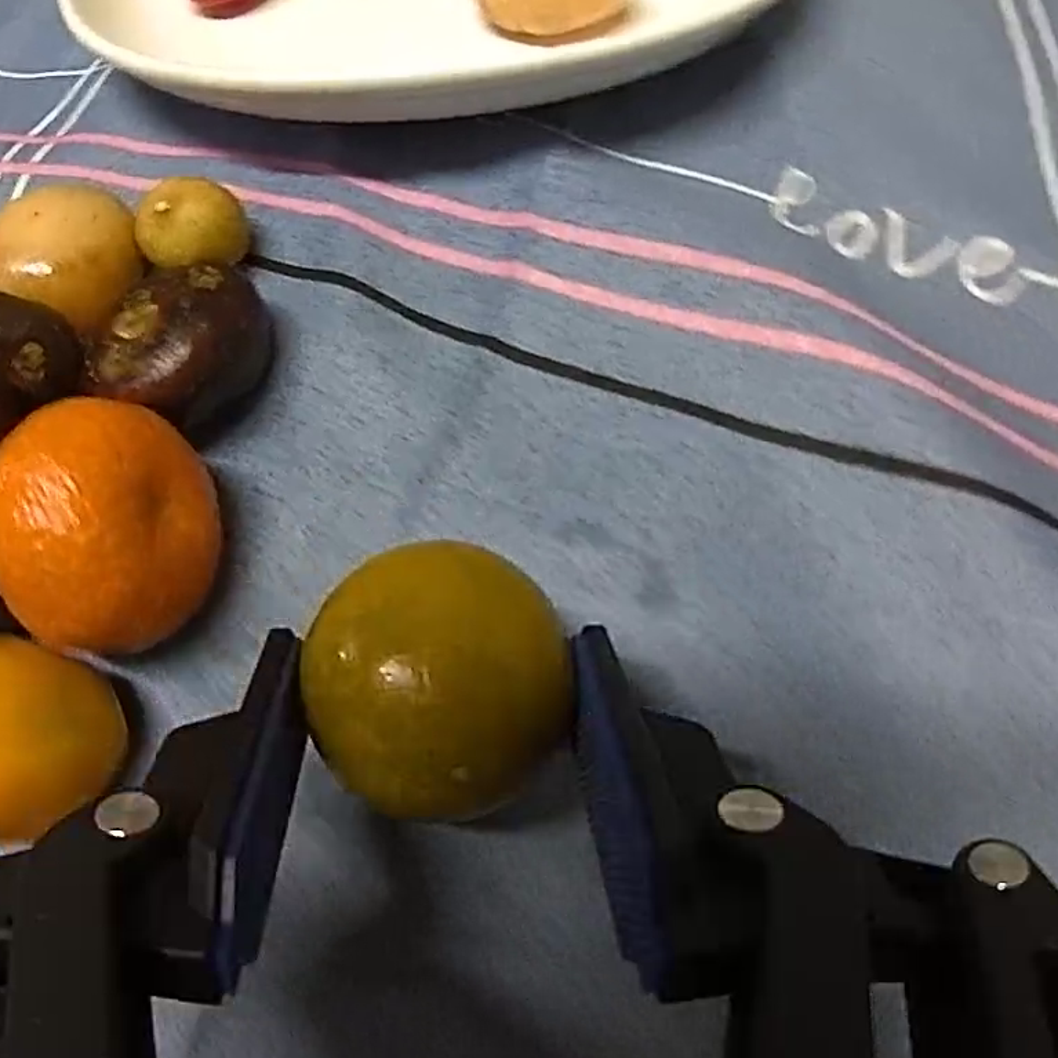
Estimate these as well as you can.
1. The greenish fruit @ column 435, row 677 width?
3.8 centimetres
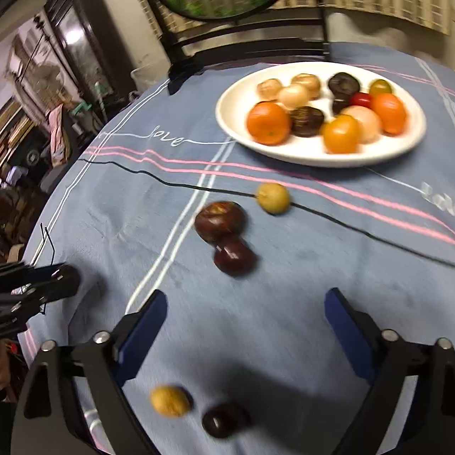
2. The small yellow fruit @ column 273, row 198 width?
2.8 centimetres
